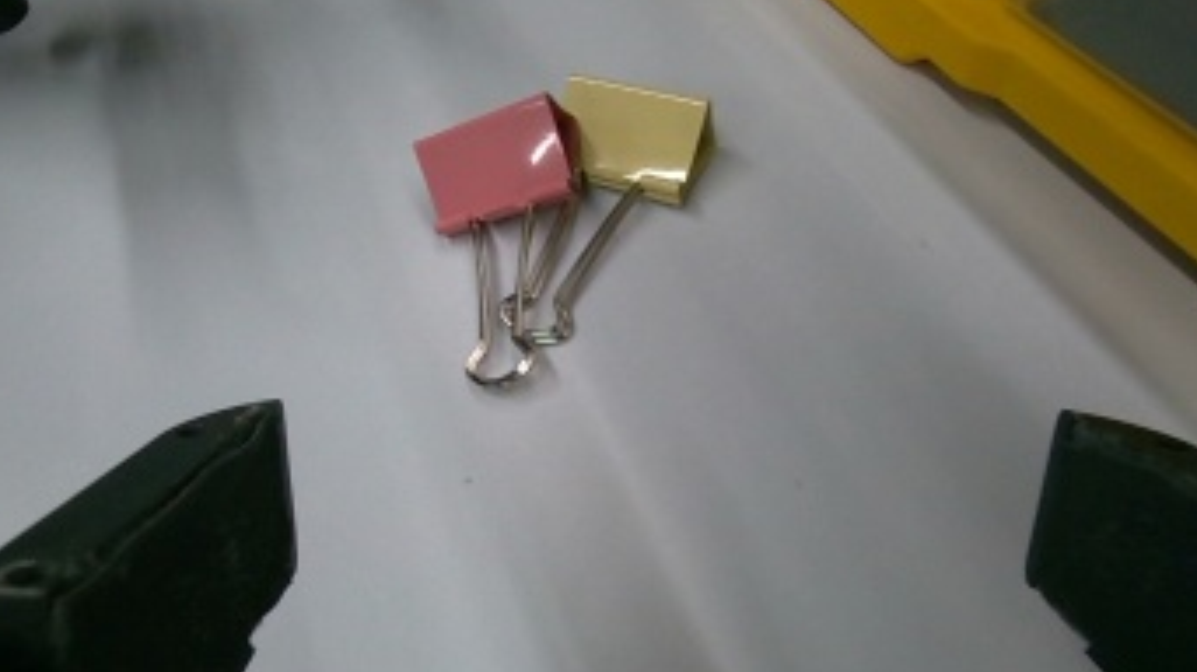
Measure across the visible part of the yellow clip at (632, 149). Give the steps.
True span ≈ 2.6 cm
Endpoints: (625, 188), (645, 88)
Span in the image = √((645 - 625)² + (188 - 88)²) = 102 px
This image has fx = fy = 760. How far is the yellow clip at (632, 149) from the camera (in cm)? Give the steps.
Distance = focal length × true span / span in the image = 760 × 2.6 / 102 = 19.4 cm
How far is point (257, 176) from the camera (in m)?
0.245
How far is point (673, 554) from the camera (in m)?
0.162
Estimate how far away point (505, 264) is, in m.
0.208
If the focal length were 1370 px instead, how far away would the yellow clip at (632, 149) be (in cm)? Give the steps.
Distance = focal length × true span / span in the image = 1370 × 2.6 / 102 = 34.9 cm
